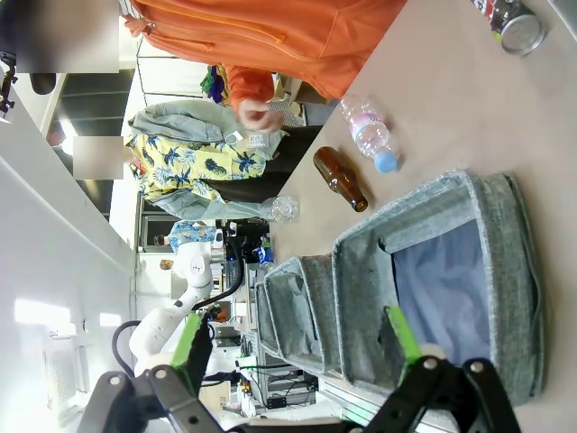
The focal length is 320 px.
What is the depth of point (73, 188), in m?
3.100
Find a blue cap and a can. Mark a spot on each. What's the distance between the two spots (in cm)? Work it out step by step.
Blue cap: at (385, 160), depth ≈ 43.9 cm
Can: at (519, 32), depth ≈ 19.5 cm
Offset in the image plane ≈ 10.3 cm
Depth offset = 43.9 − 19.5 = 24.4 cm
Distance = √(offset in the image plane² + depth offset²) = √(10.3² + 24.4²) = 26.5 cm
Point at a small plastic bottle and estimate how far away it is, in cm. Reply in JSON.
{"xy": [370, 133], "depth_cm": 46.0}
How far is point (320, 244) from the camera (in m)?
0.765
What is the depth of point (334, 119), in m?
0.675
